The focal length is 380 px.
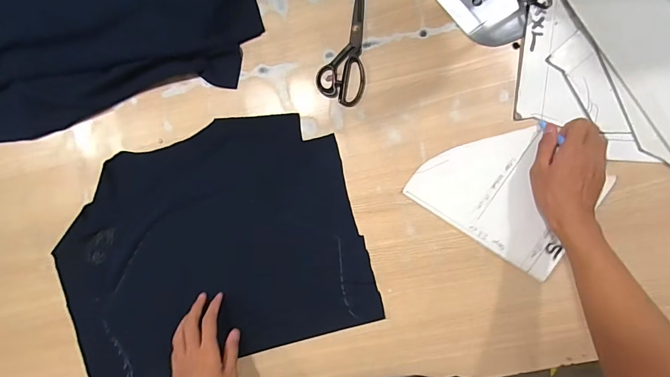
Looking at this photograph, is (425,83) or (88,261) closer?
(425,83)

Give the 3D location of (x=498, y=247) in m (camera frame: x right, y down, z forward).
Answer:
(0.257, 0.092, 0.585)

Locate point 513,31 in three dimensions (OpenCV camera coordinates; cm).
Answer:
(27.9, -24.5, 57.2)

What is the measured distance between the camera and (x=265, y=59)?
0.61 m

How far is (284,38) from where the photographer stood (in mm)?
609

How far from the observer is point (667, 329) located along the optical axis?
37.5 cm

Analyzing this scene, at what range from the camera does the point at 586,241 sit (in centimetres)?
45.3

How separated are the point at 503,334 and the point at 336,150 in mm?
392

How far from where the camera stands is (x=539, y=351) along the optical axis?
0.58 m

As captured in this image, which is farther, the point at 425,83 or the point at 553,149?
the point at 425,83

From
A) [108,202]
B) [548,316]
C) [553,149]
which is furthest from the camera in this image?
[108,202]

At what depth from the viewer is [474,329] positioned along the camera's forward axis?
0.59m

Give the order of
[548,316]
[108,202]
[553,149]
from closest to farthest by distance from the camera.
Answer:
[553,149], [548,316], [108,202]

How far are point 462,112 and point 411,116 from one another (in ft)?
0.26

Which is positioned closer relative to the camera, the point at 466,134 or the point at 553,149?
the point at 553,149

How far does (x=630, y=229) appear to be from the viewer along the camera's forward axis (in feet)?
1.90

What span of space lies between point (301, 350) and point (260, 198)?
0.836 feet

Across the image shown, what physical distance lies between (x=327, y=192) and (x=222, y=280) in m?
0.23

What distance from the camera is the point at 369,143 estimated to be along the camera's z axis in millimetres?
603

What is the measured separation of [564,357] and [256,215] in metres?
0.53

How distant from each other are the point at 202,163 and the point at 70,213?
24.2 cm

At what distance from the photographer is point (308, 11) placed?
1.982ft

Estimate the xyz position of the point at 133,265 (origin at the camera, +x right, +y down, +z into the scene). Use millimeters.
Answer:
(-340, 129, 646)
